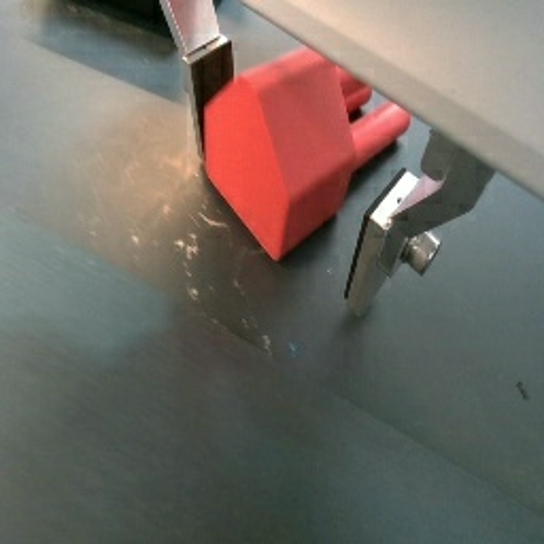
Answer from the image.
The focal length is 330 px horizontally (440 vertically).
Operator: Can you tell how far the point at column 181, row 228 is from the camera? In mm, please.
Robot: 151mm.
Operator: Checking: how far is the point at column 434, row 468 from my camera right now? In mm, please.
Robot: 99mm.
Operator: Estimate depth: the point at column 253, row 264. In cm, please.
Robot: 14.4cm.
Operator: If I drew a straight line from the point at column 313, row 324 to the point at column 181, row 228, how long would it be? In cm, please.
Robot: 6.7cm.
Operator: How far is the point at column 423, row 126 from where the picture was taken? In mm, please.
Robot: 192mm.
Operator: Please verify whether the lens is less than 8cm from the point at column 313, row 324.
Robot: No.
